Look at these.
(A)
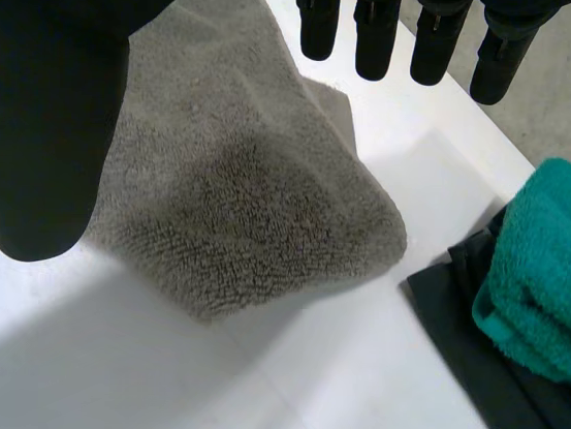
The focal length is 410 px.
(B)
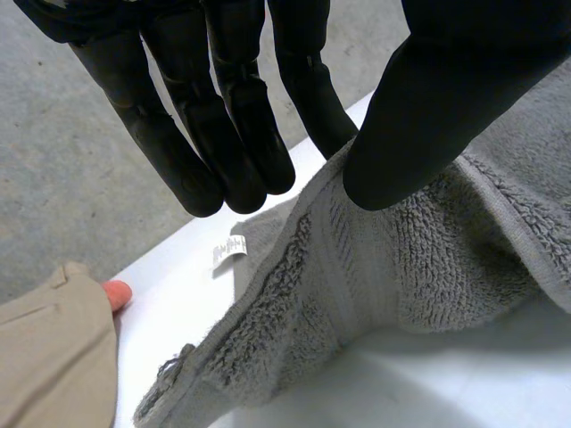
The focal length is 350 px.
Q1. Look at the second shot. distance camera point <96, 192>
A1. approximately 55.7 cm

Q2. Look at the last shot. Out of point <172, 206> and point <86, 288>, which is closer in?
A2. point <86, 288>

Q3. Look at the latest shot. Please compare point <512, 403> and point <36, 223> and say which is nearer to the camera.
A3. point <512, 403>

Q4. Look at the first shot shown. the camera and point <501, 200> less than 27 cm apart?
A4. no

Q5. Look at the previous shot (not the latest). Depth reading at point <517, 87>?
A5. approximately 53.2 cm

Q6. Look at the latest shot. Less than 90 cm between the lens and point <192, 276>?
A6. yes

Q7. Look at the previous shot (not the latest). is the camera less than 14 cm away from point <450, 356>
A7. no

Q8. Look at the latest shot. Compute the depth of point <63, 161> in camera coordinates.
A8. approximately 52.4 cm

